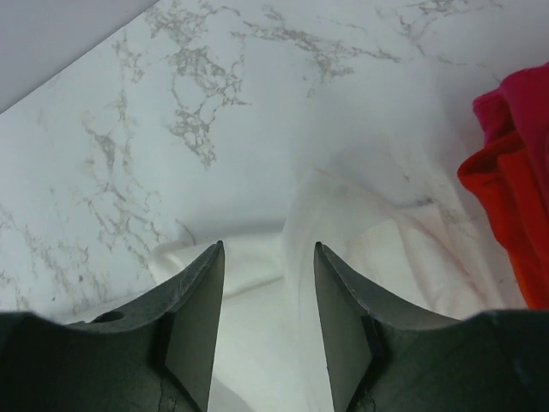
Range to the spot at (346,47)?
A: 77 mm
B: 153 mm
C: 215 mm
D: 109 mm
C
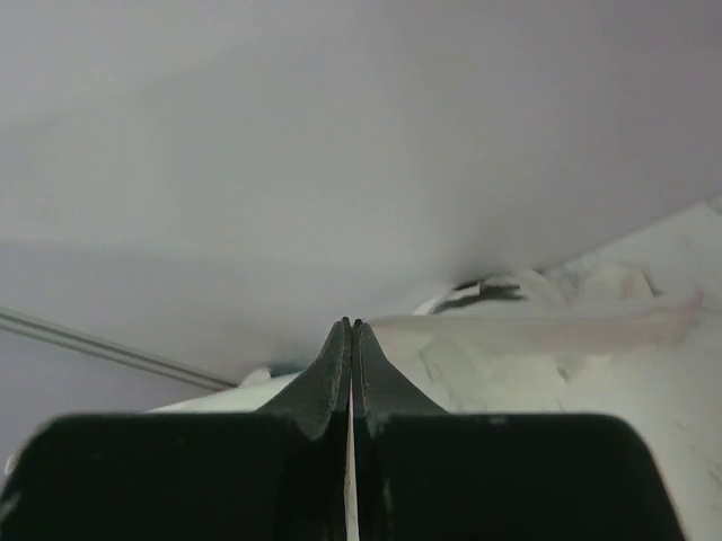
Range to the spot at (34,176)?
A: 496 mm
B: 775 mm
A
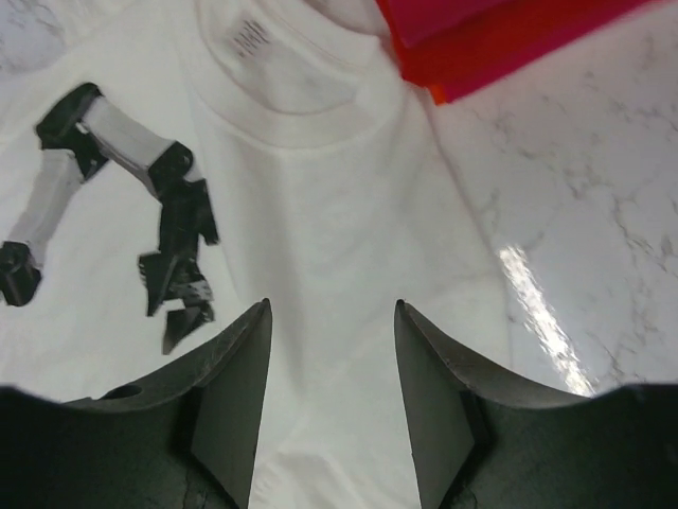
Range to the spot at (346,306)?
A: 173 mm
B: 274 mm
B
